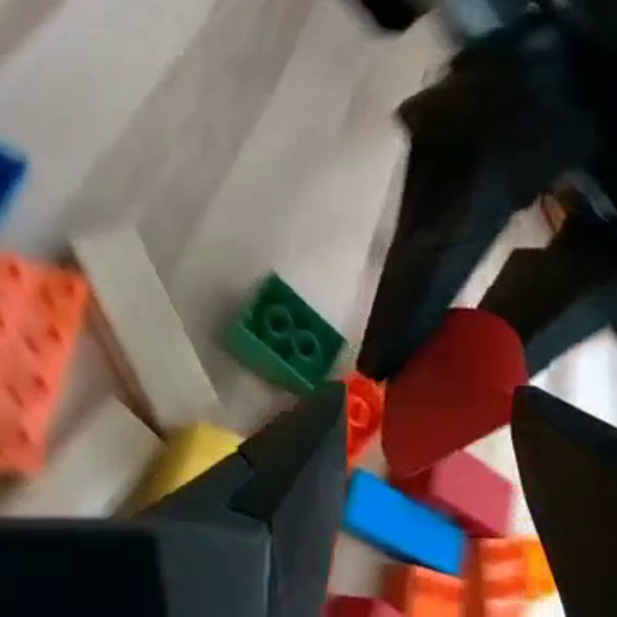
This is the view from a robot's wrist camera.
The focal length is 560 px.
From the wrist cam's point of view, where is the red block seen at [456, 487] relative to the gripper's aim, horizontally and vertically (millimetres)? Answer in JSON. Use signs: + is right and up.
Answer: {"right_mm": 24, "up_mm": -117}
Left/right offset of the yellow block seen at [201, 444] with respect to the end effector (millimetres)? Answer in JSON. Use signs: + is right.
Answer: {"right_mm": -72}
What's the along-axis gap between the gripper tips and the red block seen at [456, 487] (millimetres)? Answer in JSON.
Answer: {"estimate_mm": 125}
